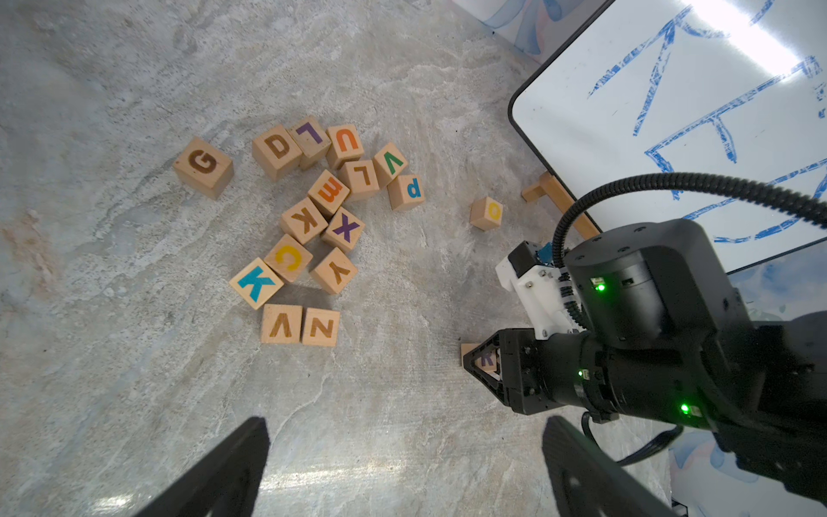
From the end effector fingertips to the light-wood letter block near (303, 223) it is 8.1 inches.
From the end effector fingertips to the white board near (664, 94) it is 17.0 inches.
From the end effector fingertips to the wooden block near (202, 166) it is 9.5 inches.
